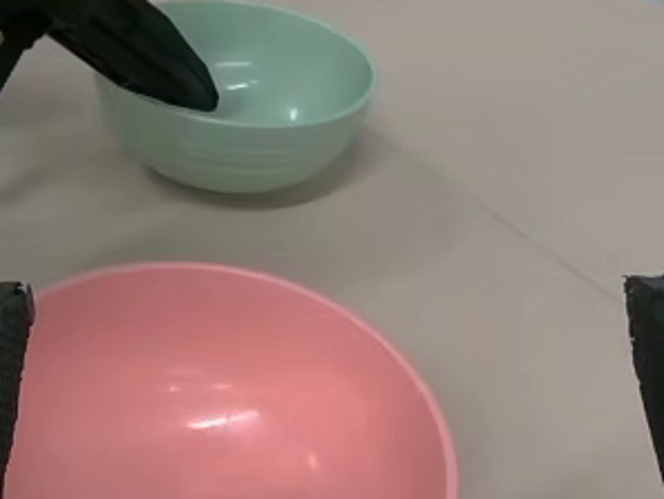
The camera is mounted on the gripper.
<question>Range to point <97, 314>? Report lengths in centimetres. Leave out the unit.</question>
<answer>26.5</answer>
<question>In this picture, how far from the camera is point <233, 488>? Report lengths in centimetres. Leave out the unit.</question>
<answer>26.7</answer>
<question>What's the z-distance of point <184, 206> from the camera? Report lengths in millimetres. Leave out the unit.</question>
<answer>381</answer>
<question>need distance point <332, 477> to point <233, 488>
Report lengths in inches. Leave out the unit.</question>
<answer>1.2</answer>
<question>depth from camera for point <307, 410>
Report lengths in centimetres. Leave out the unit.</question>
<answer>28.3</answer>
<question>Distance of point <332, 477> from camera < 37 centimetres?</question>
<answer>yes</answer>
